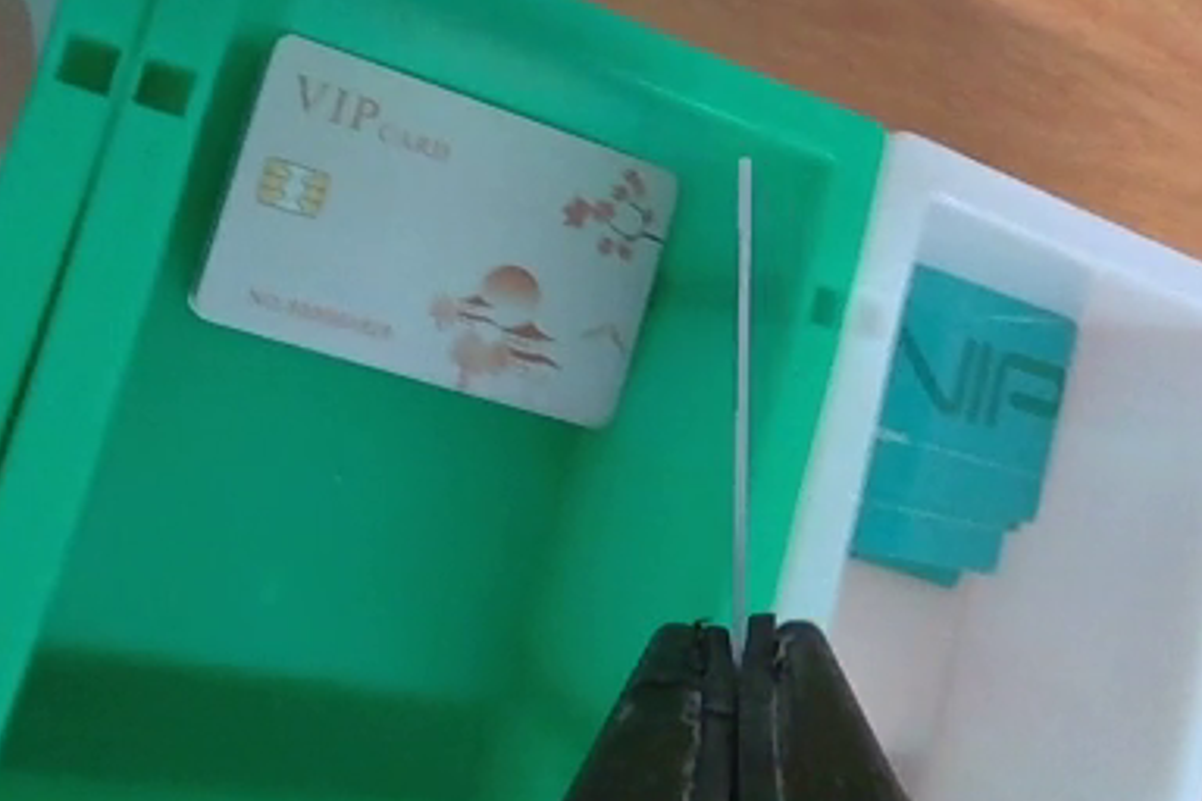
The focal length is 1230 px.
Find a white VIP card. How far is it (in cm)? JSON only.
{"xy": [433, 229], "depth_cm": 23.8}
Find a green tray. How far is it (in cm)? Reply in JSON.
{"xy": [208, 736], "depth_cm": 23.9}
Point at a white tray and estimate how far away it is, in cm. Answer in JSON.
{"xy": [1147, 611], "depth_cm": 28.1}
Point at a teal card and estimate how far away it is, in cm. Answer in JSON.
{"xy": [965, 423], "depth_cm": 30.3}
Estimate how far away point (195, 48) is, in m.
0.168
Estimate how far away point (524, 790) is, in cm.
25.4
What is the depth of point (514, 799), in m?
0.256
